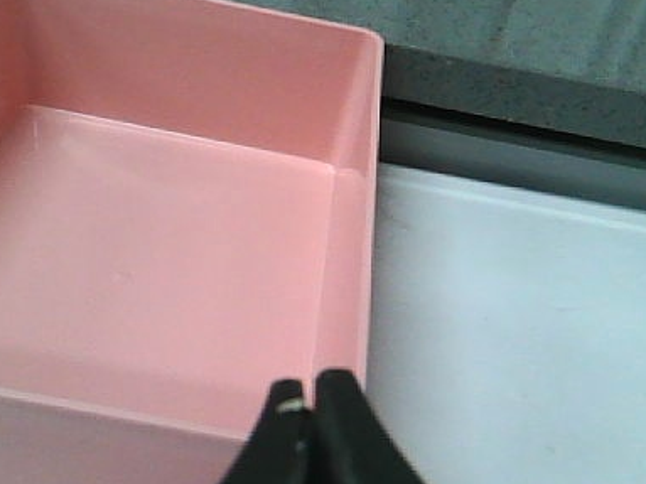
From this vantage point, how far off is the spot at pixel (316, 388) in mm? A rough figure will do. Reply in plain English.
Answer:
The depth is 110 mm.
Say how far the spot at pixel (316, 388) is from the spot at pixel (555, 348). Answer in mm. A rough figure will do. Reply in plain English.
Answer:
403 mm or so.
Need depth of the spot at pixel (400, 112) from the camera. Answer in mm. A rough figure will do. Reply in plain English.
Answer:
Around 575 mm.
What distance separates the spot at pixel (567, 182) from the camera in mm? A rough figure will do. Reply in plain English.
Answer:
Roughly 599 mm from the viewpoint.
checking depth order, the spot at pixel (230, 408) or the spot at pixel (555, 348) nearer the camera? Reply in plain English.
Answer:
That would be the spot at pixel (230, 408).
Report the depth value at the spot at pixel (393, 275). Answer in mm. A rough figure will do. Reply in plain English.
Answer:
Depth: 507 mm.
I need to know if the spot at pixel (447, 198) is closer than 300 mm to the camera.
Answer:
no
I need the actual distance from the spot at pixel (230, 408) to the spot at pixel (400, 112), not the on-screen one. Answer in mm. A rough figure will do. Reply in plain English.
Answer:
261 mm
